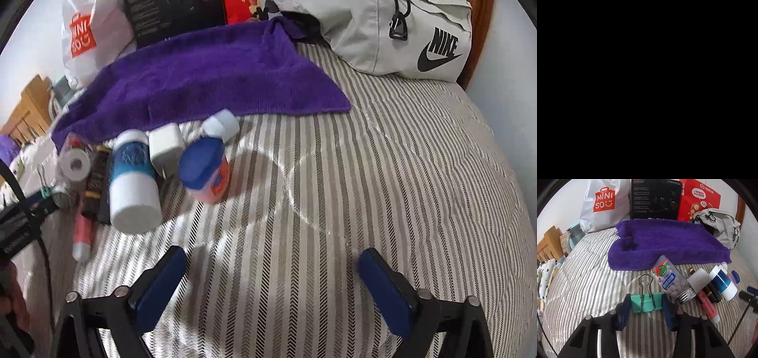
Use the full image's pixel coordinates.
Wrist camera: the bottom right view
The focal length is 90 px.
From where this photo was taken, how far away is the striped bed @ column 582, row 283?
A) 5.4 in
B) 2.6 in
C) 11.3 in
A)
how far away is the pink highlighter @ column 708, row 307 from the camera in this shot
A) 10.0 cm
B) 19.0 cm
A)
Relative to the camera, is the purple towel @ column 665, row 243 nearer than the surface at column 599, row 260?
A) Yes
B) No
B)
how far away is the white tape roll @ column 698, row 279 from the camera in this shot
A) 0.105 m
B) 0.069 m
A)
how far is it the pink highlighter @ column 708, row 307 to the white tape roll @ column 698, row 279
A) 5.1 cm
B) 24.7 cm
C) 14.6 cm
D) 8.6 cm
A)
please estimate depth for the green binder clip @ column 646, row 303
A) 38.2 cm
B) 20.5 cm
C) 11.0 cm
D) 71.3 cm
C)
